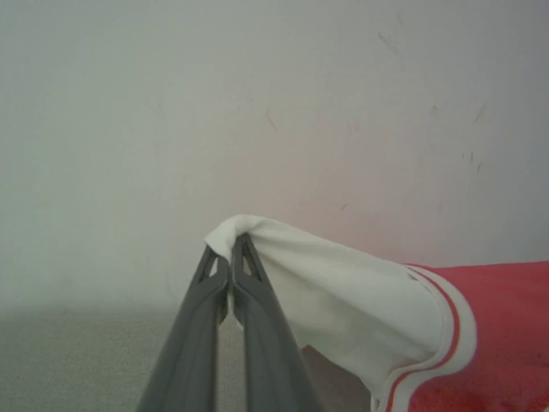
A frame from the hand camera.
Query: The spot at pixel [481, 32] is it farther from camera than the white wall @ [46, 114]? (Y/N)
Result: Y
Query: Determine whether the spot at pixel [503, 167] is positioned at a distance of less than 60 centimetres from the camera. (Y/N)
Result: Y
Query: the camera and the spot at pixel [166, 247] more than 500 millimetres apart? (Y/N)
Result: N
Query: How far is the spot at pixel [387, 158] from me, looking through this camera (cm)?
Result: 37.7
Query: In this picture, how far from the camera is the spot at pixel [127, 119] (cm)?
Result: 29.6
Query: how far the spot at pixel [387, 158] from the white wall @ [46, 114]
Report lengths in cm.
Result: 40.8
